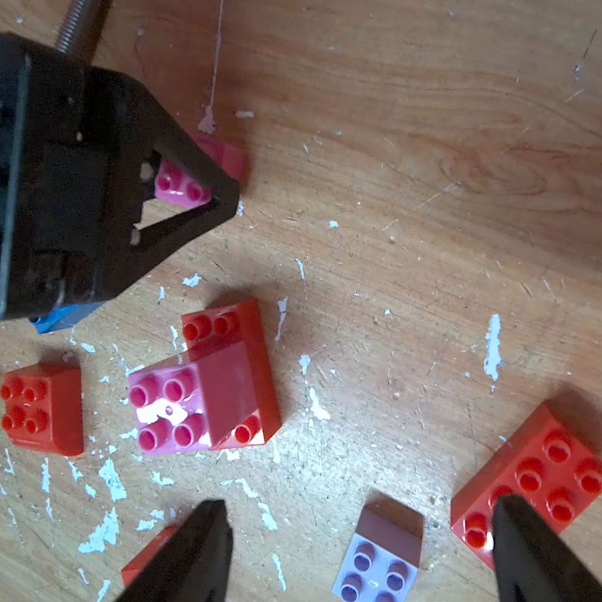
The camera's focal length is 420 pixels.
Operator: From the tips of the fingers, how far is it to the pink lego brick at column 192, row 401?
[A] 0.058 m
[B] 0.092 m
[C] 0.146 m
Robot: B
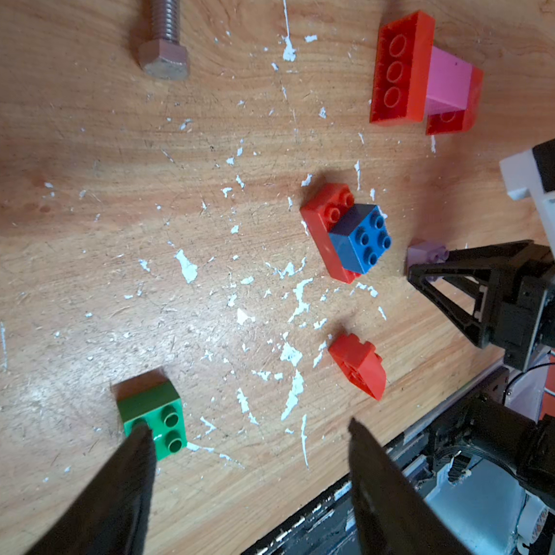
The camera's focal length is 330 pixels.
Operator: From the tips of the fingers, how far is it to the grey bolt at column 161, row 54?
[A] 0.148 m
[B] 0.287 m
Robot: A
